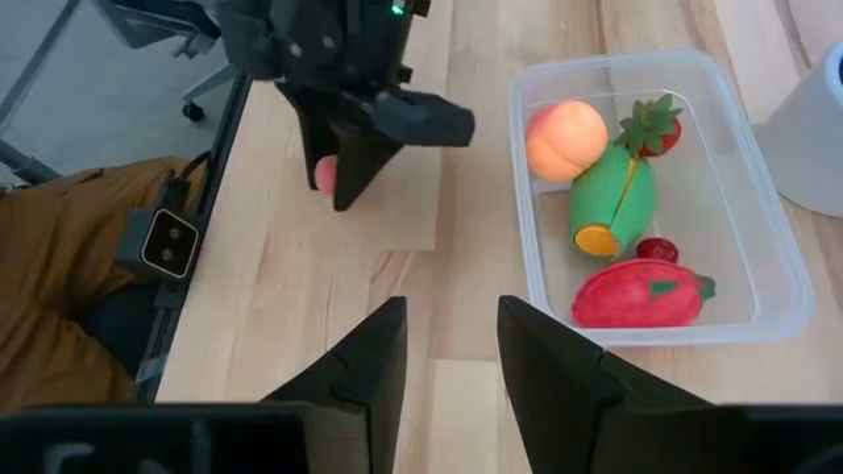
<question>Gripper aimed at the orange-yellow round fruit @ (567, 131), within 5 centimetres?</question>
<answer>No.</answer>
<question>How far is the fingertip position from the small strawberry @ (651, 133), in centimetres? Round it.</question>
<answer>22 centimetres.</answer>
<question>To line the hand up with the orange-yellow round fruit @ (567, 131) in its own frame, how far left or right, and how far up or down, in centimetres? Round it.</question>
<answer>8 centimetres to the right / 3 centimetres up.</answer>
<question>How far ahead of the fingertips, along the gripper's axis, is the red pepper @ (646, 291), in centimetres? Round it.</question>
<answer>11 centimetres.</answer>
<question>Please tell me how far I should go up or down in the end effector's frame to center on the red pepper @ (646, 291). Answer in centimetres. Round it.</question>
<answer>5 centimetres down.</answer>
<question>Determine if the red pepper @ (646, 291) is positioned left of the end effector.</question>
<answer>No.</answer>
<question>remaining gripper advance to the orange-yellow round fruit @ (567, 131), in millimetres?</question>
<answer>165 millimetres.</answer>
